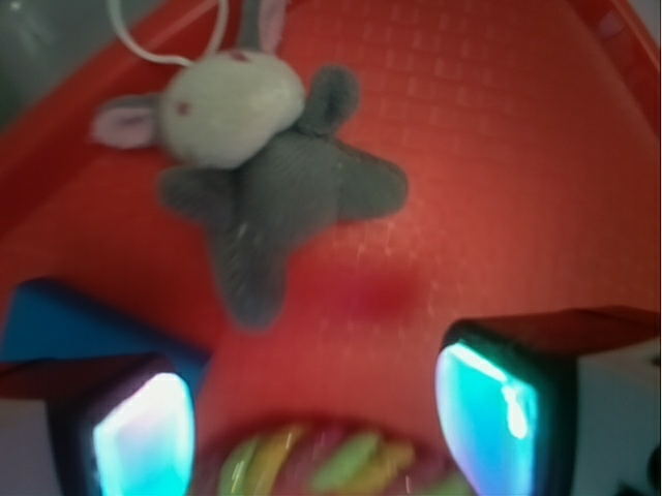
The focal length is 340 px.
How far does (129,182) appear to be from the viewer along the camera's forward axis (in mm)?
107

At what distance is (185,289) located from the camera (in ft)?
0.353

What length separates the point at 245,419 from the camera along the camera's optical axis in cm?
10.6

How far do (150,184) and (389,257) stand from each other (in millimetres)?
80

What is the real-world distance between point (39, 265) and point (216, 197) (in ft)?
0.214

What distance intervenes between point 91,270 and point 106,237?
12mm

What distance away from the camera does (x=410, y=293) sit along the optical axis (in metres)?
0.110

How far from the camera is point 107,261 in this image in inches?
4.21

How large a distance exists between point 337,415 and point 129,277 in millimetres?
79

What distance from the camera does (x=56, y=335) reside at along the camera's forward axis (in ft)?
0.312

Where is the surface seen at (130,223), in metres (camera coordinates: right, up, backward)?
(-0.059, 0.009, -0.107)

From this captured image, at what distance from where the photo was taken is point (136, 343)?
9.6cm

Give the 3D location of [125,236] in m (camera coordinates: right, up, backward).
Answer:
(-0.060, 0.005, -0.107)

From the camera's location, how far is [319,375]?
0.108m

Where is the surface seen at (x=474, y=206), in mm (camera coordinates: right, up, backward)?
(53, 15, -112)

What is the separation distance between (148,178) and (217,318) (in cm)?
5.0

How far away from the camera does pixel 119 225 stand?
107mm

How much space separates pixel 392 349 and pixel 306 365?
28mm
